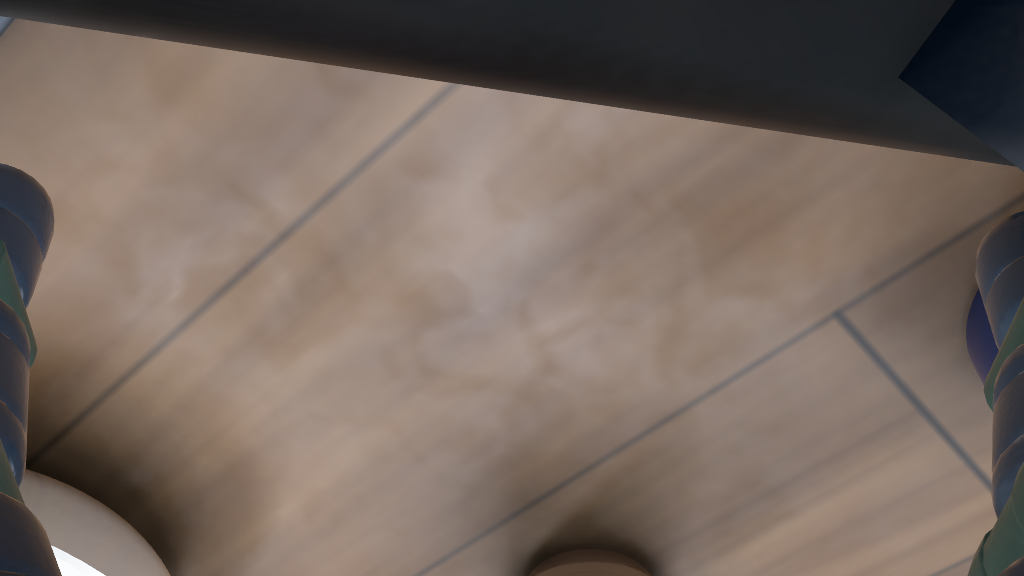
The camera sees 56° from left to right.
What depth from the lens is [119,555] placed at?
0.986ft

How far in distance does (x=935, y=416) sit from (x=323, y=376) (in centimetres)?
20.0

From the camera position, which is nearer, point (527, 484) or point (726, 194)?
point (726, 194)

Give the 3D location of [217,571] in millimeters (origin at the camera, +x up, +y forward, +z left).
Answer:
(-107, 362, 112)

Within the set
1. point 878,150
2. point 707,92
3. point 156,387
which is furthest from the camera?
point 156,387

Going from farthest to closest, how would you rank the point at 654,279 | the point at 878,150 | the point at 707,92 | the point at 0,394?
the point at 654,279
the point at 878,150
the point at 0,394
the point at 707,92

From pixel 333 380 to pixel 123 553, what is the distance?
8.5 centimetres

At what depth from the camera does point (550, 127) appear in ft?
0.845

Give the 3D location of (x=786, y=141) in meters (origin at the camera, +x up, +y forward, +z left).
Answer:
(0.040, 0.259, -0.074)

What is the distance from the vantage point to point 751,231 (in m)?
0.275

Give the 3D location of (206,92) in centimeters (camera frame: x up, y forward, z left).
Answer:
(5.2, 25.3, 8.1)

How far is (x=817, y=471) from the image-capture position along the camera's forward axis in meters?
0.328

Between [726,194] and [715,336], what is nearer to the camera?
[726,194]

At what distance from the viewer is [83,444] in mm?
326

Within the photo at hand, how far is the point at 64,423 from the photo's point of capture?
0.320 m

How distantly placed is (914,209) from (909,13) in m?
0.245

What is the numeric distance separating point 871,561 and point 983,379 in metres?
0.103

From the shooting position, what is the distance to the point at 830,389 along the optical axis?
30.8 cm

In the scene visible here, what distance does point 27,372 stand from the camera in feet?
0.239

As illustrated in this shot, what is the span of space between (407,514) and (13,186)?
0.895ft

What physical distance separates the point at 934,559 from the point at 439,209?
9.05 inches

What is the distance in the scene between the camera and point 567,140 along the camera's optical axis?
0.260m

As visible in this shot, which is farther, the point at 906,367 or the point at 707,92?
the point at 906,367
